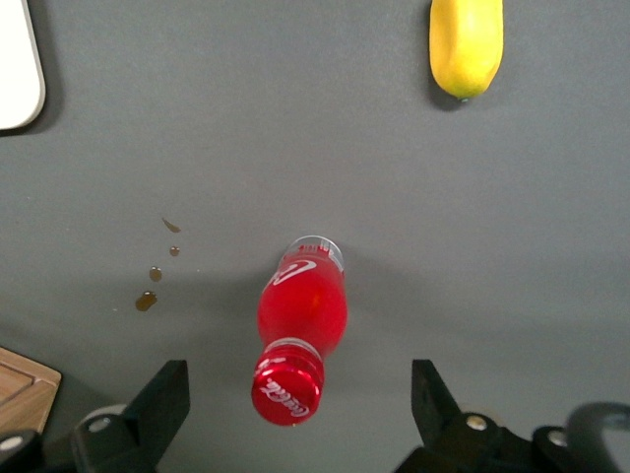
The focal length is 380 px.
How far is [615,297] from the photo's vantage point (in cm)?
32.2

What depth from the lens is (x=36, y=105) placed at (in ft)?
0.967

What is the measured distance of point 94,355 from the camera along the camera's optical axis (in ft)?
1.132

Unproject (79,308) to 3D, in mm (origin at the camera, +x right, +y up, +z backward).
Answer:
(-215, -65, -336)

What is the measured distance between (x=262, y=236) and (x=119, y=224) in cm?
12.2

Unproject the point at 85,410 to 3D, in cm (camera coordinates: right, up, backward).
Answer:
(-22.3, -16.5, -35.6)

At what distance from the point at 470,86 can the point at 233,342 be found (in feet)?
0.918

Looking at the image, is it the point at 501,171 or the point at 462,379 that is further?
the point at 462,379

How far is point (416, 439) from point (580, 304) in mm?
189

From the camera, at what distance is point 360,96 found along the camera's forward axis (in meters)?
0.295

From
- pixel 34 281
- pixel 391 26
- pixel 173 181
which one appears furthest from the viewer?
pixel 34 281

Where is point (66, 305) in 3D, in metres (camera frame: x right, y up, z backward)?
(-0.227, -0.062, -0.336)

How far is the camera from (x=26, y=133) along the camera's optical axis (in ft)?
1.010

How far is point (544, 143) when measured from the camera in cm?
29.9

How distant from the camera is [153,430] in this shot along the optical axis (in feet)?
0.364

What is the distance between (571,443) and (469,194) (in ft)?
0.807

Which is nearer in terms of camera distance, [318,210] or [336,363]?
[318,210]

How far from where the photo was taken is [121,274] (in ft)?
1.079

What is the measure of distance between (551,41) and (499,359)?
26.2 centimetres

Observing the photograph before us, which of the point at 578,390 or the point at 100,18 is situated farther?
the point at 578,390

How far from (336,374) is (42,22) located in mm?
373

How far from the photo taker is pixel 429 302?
0.327 metres

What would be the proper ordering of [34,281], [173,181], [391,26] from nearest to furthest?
[391,26] → [173,181] → [34,281]
